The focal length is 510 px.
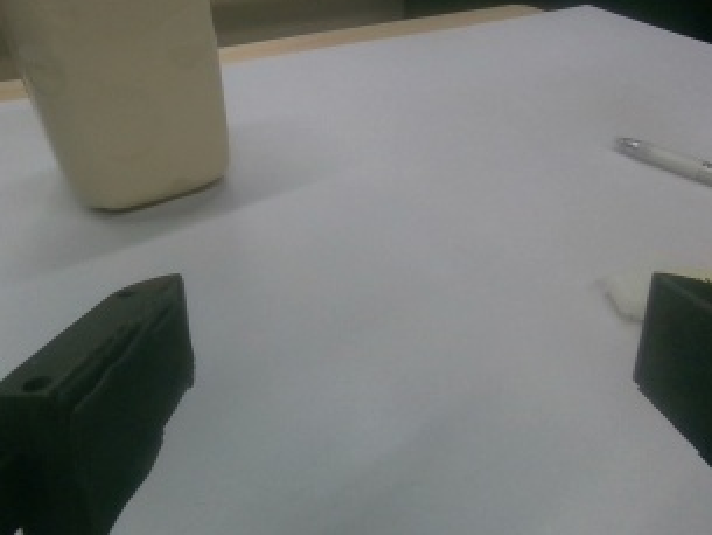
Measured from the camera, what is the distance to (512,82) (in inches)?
16.19

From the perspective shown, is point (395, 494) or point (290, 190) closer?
point (395, 494)

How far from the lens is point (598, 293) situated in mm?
228

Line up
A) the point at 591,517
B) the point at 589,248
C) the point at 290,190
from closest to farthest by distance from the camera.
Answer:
the point at 591,517, the point at 589,248, the point at 290,190

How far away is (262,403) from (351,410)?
3.2cm

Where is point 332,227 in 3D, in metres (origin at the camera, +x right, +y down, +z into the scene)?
(-0.012, -0.020, 0.256)

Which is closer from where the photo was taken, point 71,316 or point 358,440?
point 358,440

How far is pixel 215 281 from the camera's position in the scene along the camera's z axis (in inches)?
8.84

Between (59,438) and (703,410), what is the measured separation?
9.1 centimetres

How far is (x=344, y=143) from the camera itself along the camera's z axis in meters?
0.321

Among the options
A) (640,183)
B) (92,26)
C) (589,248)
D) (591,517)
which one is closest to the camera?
(591,517)

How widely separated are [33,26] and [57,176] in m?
0.105

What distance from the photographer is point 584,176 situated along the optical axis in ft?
0.999

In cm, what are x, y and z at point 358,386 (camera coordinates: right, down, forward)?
(0.1, 4.4, 18.7)

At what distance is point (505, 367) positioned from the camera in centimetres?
19.5

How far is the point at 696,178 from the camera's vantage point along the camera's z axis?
1.003 ft

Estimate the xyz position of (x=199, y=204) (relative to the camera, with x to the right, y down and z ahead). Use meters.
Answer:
(-0.082, -0.033, 0.267)

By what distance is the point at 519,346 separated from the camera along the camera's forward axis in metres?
0.203

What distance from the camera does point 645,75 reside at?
43.6 centimetres

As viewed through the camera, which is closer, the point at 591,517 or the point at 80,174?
the point at 591,517

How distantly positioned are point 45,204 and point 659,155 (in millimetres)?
360

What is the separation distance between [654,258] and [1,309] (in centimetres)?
29.7

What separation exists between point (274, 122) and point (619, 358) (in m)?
0.250
